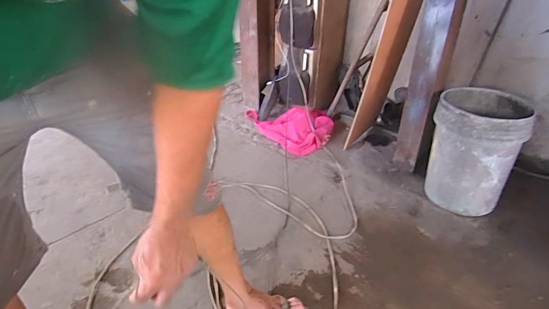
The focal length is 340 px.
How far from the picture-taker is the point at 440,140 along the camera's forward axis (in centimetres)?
123.6

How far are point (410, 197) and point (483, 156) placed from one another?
1.060 ft

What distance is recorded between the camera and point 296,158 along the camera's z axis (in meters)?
1.591

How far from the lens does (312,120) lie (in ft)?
5.819

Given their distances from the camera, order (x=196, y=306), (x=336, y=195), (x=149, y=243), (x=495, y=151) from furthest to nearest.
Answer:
1. (x=336, y=195)
2. (x=495, y=151)
3. (x=196, y=306)
4. (x=149, y=243)

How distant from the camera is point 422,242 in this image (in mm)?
1172

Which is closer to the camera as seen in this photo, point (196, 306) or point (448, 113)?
point (196, 306)

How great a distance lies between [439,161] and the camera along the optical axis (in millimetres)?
1256

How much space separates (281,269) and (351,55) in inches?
51.48

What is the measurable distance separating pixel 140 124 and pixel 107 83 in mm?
78

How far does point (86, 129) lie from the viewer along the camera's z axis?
21.66 inches

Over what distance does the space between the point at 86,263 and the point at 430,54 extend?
136.0 cm

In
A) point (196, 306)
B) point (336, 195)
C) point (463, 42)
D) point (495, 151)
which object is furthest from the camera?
point (463, 42)

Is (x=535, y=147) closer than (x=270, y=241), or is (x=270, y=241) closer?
(x=270, y=241)

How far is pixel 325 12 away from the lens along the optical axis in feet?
5.698

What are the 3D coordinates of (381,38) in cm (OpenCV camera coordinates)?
(39.1, -42.3, 122.7)

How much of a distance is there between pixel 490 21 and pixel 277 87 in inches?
42.66

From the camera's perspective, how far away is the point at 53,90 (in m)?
0.496

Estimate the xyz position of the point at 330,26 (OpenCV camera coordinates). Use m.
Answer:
(0.303, -0.681, 1.802)

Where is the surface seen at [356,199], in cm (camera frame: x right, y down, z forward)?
(32.5, 17.5, 134.9)

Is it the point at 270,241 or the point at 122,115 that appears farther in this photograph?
the point at 270,241

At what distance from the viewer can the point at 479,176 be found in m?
1.158

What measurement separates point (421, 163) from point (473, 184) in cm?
27.5
